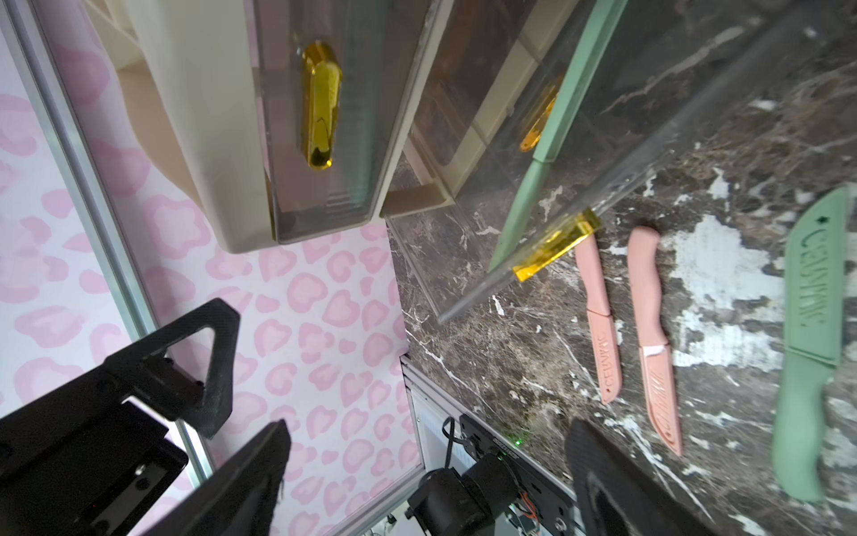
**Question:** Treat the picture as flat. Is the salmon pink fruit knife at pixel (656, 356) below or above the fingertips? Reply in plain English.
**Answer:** In the picture, the salmon pink fruit knife at pixel (656, 356) is above the fingertips.

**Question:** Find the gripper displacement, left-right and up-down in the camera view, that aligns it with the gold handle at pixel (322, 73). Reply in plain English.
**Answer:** In the wrist camera view, aligning the jaws with the gold handle at pixel (322, 73) takes a move of 3.8 cm to the left and 9.8 cm up.

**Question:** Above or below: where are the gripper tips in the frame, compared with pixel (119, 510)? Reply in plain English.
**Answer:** The gripper tips appear above pixel (119, 510) in the frame.

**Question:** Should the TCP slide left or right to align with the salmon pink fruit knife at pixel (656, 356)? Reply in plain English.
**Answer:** Measured against the claw, the salmon pink fruit knife at pixel (656, 356) lies right.

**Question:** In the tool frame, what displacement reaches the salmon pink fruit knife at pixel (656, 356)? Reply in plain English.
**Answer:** Measured from the fingertips in the end effector's frame, the salmon pink fruit knife at pixel (656, 356) lies 17.5 cm to the right, 7.0 cm down and 11.6 cm forward.

